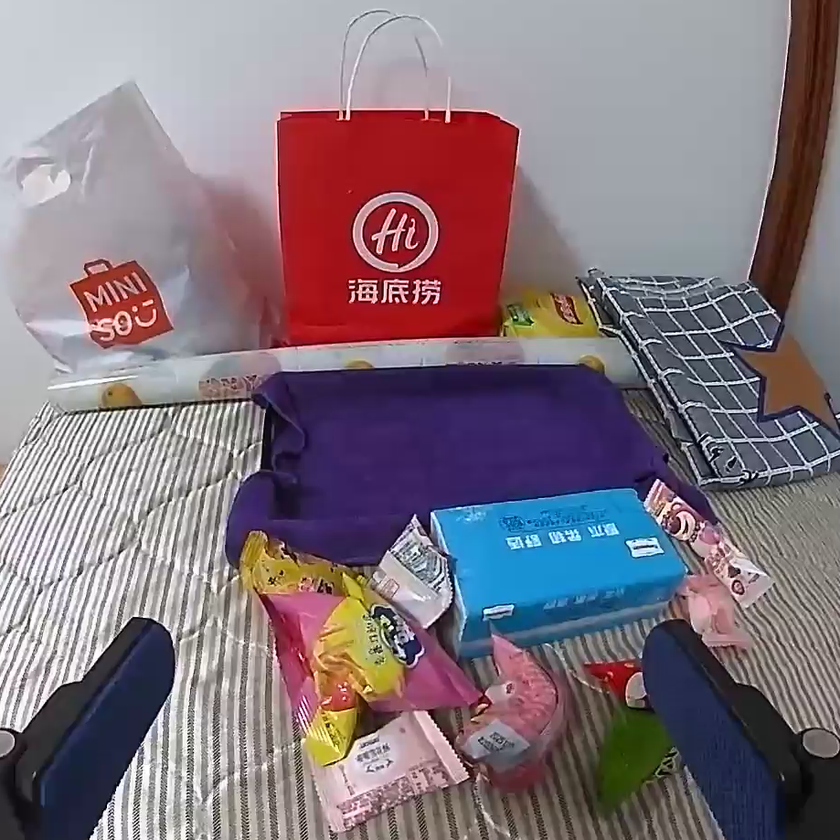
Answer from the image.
### If the arm reached for the image centre instead of the blue box near (548,568), which way would it be off from the blue box near (548,568), left or right?
left

### In the picture, is moving to the white plastic bag near (117,259) from the centre a move away from or towards the left edge?
towards

